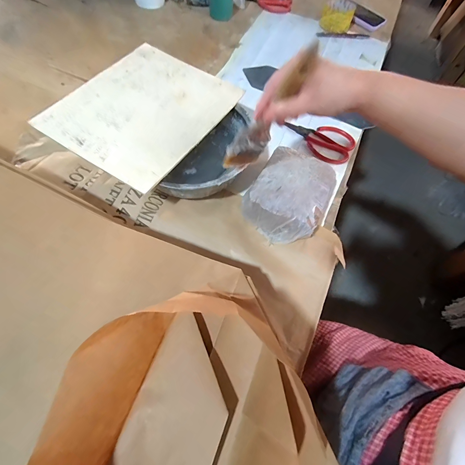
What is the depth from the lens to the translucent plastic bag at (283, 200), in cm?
44.5
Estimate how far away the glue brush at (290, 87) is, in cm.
32.6
